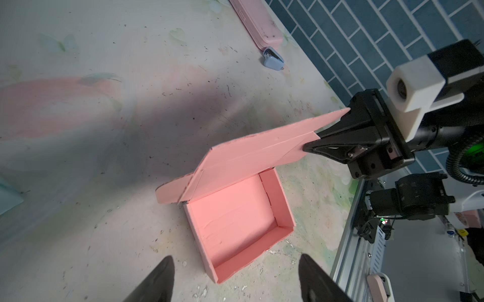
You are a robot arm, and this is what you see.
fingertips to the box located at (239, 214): 20 cm
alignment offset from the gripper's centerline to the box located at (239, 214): right by 1 cm, down by 12 cm
